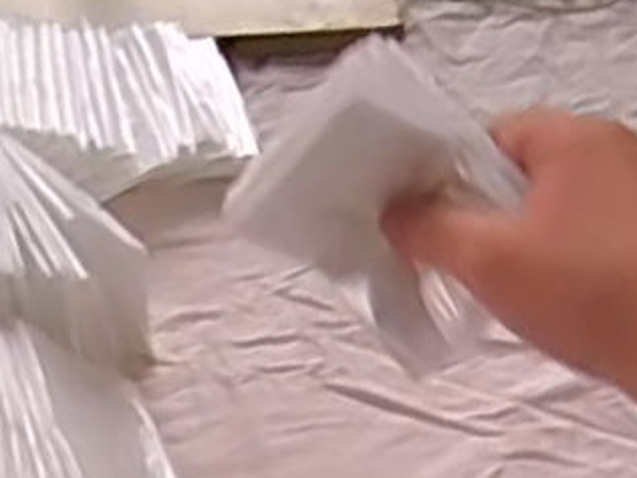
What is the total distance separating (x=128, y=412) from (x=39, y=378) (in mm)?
39

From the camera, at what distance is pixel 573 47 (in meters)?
0.713

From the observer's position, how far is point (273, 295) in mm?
561

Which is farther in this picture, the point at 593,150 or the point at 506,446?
the point at 506,446

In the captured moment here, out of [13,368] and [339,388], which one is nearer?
[13,368]

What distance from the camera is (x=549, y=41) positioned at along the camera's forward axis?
0.714 metres

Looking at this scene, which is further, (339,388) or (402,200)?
(339,388)

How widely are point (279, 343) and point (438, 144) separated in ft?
0.488

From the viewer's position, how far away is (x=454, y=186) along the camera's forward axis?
1.394ft

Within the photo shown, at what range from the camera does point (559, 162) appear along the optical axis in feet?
1.304

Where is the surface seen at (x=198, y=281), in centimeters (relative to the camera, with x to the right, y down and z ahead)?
(-4.9, 1.7, 56.2)

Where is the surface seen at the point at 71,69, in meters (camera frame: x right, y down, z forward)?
(-0.106, -0.073, 0.593)

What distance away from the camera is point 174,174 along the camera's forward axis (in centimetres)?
58.4

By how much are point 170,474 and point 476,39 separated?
31.7 centimetres

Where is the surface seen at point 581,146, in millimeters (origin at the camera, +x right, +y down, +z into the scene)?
(75, -26, 400)

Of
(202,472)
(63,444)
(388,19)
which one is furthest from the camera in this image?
(388,19)

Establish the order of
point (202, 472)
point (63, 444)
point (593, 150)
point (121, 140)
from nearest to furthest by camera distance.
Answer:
point (593, 150) < point (63, 444) < point (202, 472) < point (121, 140)

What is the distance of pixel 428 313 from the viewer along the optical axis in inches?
16.87

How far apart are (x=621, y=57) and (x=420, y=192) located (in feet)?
1.043

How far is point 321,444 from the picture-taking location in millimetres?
506

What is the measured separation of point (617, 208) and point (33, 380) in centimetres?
19.8

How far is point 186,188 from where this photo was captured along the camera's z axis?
58.7cm
